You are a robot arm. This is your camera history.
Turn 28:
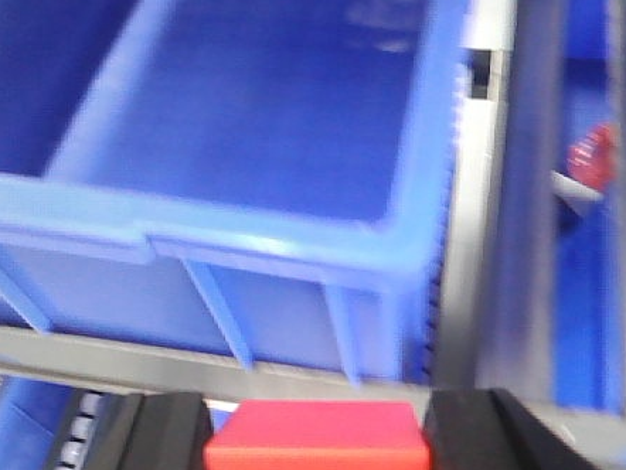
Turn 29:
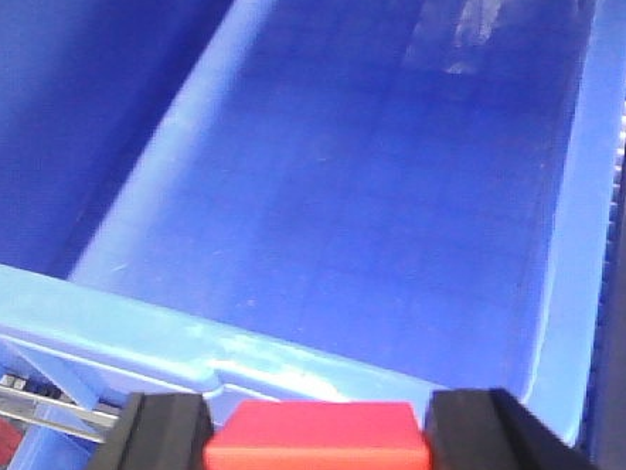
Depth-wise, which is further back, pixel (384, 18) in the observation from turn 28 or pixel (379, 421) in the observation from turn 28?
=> The more distant is pixel (384, 18) in the observation from turn 28.
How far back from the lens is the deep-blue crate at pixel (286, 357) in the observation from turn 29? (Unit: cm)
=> Maybe 23.2 cm.
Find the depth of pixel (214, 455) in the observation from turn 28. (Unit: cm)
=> I'd say 9.9 cm.
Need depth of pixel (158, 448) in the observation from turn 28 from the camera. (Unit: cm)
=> I'd estimate 9.5 cm.
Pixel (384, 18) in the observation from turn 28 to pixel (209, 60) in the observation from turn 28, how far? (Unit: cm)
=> About 15.3 cm.
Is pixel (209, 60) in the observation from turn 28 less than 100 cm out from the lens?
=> yes
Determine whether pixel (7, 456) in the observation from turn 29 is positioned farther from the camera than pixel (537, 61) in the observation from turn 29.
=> yes
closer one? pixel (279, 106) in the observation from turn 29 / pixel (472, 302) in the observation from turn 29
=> Pixel (472, 302) in the observation from turn 29, by the look of it.
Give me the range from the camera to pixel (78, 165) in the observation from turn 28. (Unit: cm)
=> About 54.7 cm.
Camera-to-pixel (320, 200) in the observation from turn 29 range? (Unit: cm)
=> Its depth is about 48.9 cm.
